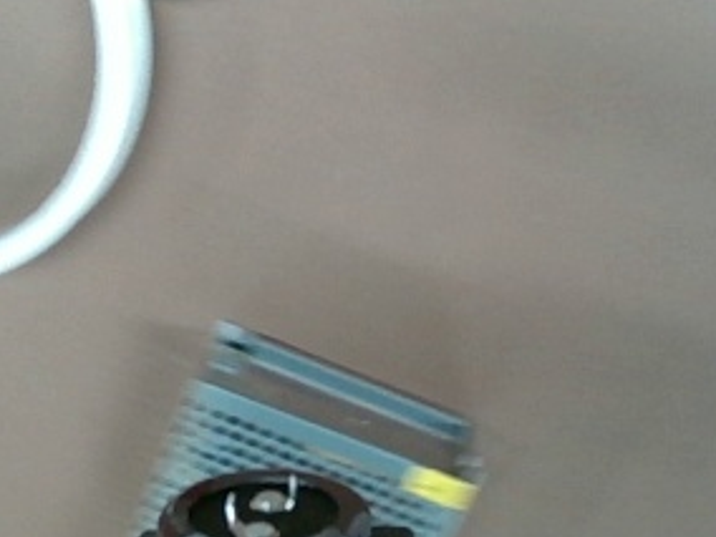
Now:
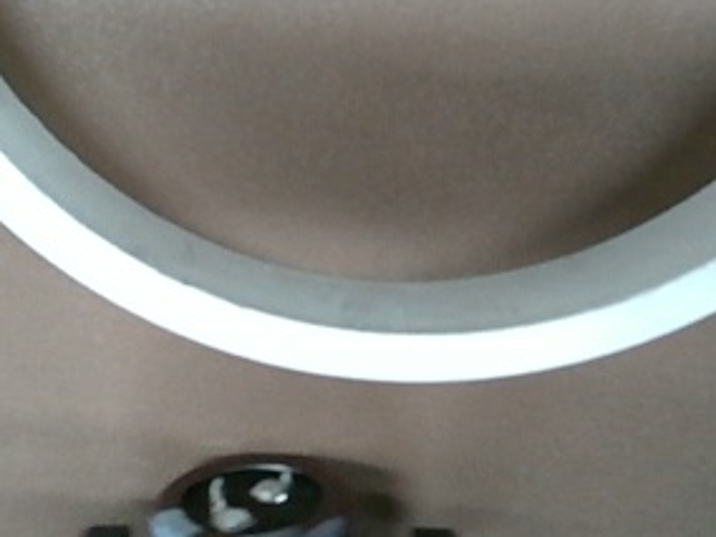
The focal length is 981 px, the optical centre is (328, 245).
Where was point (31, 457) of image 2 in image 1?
out of view
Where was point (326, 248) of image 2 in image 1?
out of view
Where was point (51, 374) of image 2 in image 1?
out of view
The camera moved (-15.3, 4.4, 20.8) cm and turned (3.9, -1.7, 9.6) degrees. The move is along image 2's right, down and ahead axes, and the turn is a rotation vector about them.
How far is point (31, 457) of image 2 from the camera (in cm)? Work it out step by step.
In image 1: out of view, so can't triangulate
Depth ≈ 16.2 cm
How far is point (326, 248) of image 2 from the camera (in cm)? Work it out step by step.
In image 1: out of view, so can't triangulate
Depth ≈ 15.1 cm
